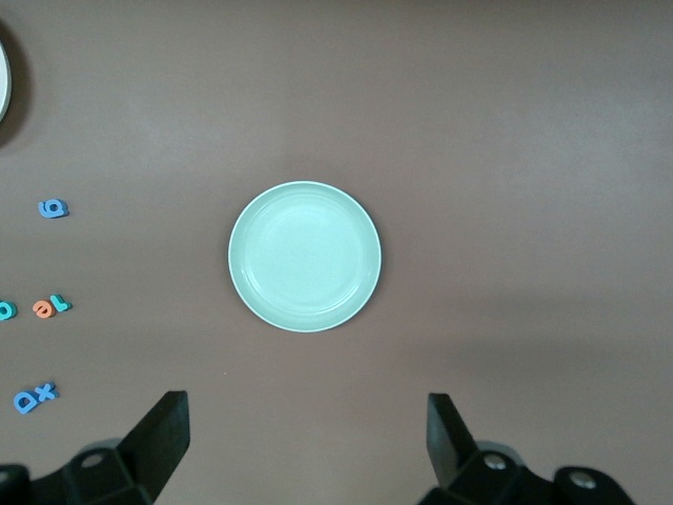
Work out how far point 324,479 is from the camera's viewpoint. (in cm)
59.3 cm
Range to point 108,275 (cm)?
56.6 cm
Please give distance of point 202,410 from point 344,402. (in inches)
8.1 in
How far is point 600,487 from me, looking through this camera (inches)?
3.6 in
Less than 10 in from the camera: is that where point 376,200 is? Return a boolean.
false
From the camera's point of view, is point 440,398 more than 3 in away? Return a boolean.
true
